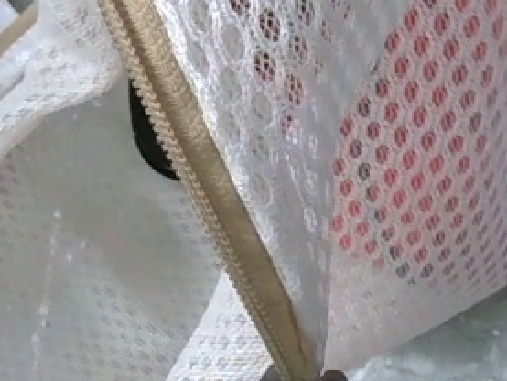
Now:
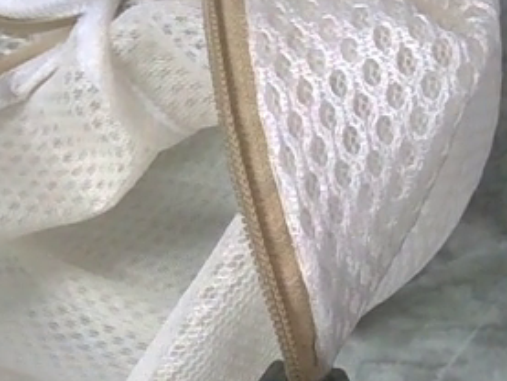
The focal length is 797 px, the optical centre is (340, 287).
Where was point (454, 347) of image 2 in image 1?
out of view
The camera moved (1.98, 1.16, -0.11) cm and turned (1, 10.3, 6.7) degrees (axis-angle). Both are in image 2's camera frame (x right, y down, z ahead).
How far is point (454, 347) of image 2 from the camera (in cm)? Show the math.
Match in image 1: out of view, so can't triangulate
Depth ≈ 22.1 cm
